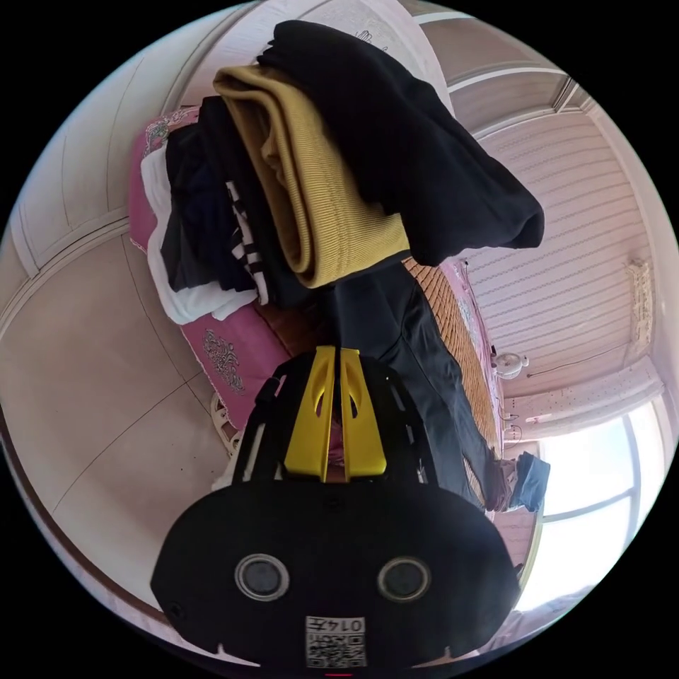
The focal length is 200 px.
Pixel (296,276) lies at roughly 5.7 inches from the camera.
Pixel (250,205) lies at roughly 4.4 inches from the camera.
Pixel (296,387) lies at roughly 3.5 inches from the camera.
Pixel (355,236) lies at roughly 4.6 inches from the camera.
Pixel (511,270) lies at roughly 59.3 inches from the camera.
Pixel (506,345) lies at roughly 74.9 inches from the camera.
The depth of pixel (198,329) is 12.2 inches.
